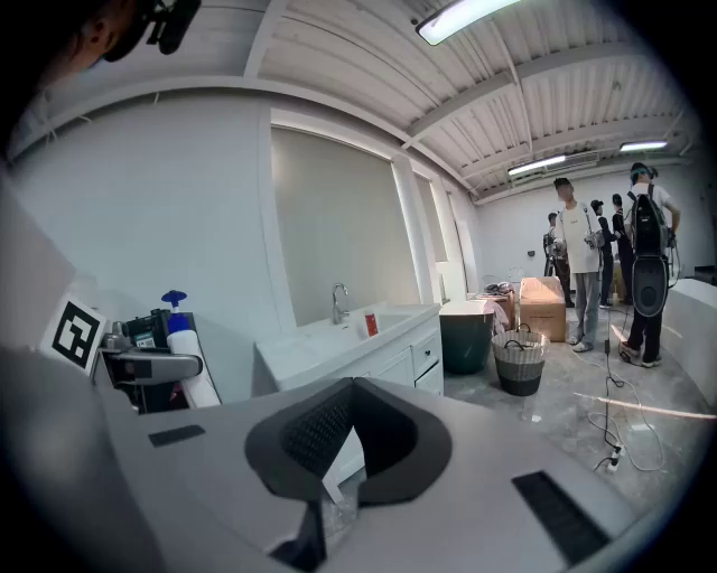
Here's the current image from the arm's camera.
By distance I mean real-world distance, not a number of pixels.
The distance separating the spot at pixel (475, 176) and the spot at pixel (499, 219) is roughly 4 feet.
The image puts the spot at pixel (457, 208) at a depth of 10 feet.
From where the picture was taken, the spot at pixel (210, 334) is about 2 feet away.
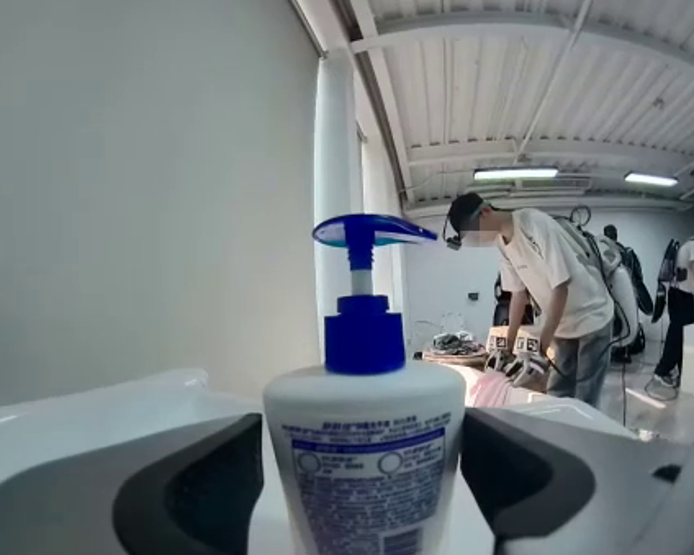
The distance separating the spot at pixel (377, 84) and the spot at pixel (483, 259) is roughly 10 feet.
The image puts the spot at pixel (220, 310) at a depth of 2 feet.
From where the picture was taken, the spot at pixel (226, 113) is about 2 feet away.
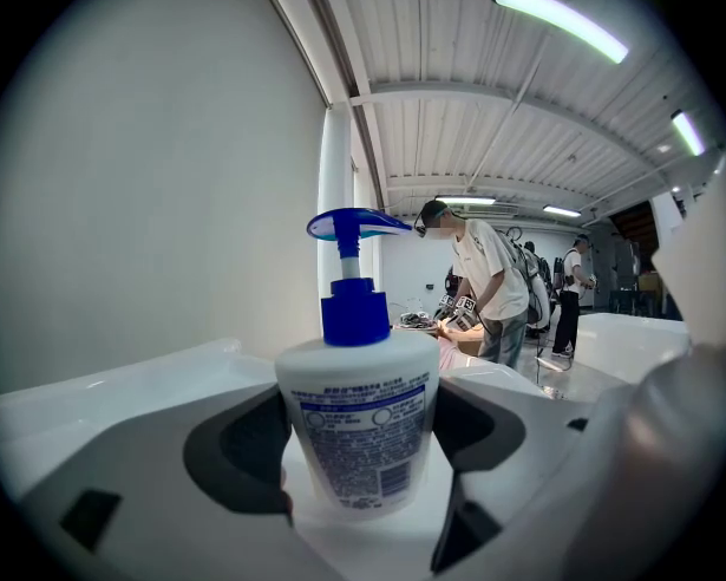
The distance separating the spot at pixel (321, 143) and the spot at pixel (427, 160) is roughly 6 feet.
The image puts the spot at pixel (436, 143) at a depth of 6 feet.
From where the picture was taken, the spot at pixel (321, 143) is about 4 feet away.
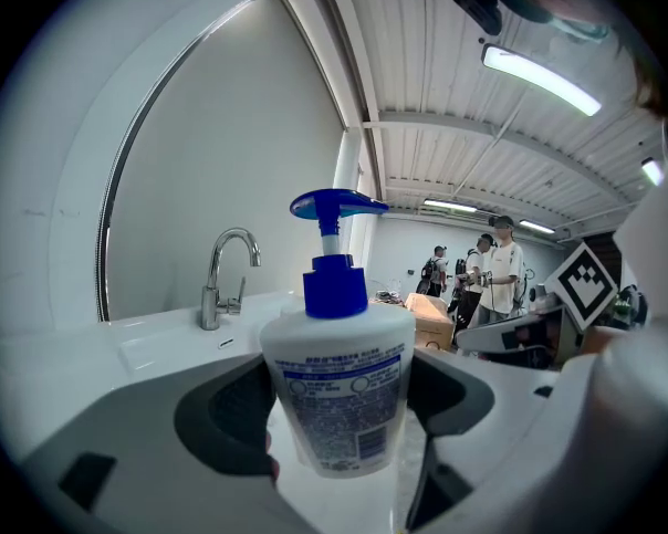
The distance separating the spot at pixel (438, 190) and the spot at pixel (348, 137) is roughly 8 feet.
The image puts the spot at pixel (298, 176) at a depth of 3 feet.
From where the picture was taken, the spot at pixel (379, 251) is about 15 feet away.
